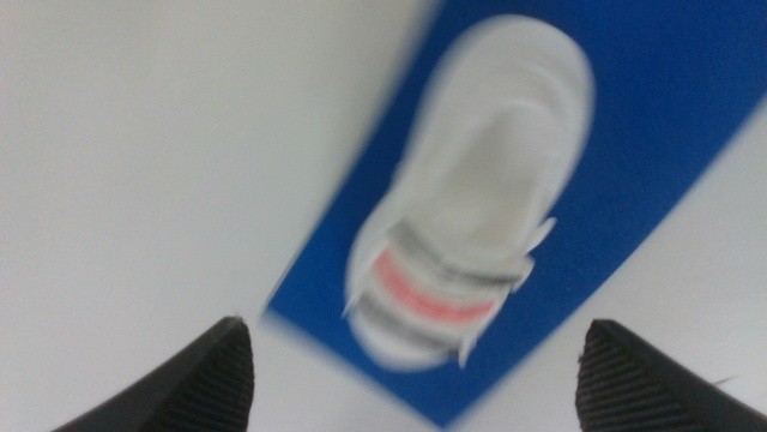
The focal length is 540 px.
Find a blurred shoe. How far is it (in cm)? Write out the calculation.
Position in the image: (481, 191)
Opposite edges: (401, 163), (546, 233)
Size in the image = √((546 - 401)² + (233 - 163)²) = 161 px
Physical size ≈ 5.7 cm
Depth = focal length · physical size / size in the image = 540 · 5.7 / 161 = 19.1 cm
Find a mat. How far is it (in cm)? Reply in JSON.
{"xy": [683, 97], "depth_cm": 16.7}
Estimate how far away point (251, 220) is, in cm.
20.6
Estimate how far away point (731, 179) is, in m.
0.17
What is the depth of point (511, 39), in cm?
17.0
